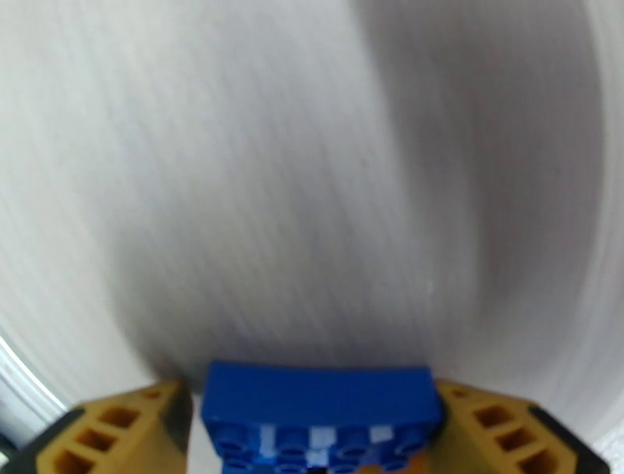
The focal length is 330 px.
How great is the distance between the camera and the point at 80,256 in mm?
70

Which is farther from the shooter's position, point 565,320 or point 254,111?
point 565,320

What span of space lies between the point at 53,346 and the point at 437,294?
0.457ft

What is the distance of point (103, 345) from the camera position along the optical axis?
0.290 ft

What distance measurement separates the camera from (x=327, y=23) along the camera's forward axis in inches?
1.84

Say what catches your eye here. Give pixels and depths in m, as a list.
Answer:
- blue lego [321, 412]: 0.072 m

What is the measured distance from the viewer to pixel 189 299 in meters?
0.08

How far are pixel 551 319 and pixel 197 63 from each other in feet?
0.41

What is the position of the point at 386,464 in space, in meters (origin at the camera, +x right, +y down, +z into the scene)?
(0.022, 0.065, 0.075)

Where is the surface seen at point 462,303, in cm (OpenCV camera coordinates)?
(4.0, 1.7, 7.8)

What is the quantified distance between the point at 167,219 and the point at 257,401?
1.91 inches

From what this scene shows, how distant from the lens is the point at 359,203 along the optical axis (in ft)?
0.21

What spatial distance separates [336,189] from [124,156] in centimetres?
4.4

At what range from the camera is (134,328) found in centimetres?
8.3

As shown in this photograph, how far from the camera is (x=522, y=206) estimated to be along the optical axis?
0.211 feet

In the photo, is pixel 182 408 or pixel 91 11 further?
pixel 182 408

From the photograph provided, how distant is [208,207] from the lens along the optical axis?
0.210 ft
